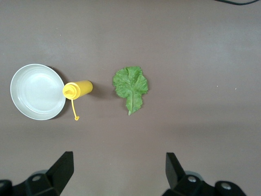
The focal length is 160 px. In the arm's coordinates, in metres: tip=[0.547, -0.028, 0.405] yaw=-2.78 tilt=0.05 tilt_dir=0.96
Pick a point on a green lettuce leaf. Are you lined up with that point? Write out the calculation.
Green lettuce leaf: at (130, 86)
Going straight down, the gripper lands at: (131, 99)
Offset right in the image ≈ -0.004 m
Offset up in the image ≈ 0.048 m
Image right, in the arm's axes = (cos(yaw), sin(yaw)) = (cos(-2.78), sin(-2.78)) = (-0.935, -0.354)
Image up, in the arm's axes = (-sin(yaw), cos(yaw)) = (0.354, -0.935)
Move = offset right × image right + offset up × image up = -0.004 × (-0.935, -0.354) + 0.048 × (0.354, -0.935) = (0.021, -0.043) m
New position = tip + move = (0.547, -0.028) + (0.021, -0.043) = (0.568, -0.071) m
Distance to move = √(0.021² + (-0.043)²) = 0.048 m
Lined up (within 0.02 m)? 0.048 ≥ 0.02, so no
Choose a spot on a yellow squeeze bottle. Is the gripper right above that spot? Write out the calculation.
Yellow squeeze bottle: at (78, 89)
Going straight down, the gripper lands at: (131, 99)
Offset right in the image ≈ -0.142 m
Offset up in the image ≈ 0.046 m
Image right, in the arm's axes = (cos(yaw), sin(yaw)) = (cos(-2.78), sin(-2.78)) = (-0.935, -0.354)
Image up, in the arm's axes = (-sin(yaw), cos(yaw)) = (0.354, -0.935)
Move = offset right × image right + offset up × image up = -0.142 × (-0.935, -0.354) + 0.046 × (0.354, -0.935) = (0.149, 0.007) m
New position = tip + move = (0.547, -0.028) + (0.149, 0.007) = (0.696, -0.021) m
Distance to move = √(0.149² + 0.007²) = 0.149 m
Lined up (within 0.02 m)? 0.149 ≥ 0.02, so no
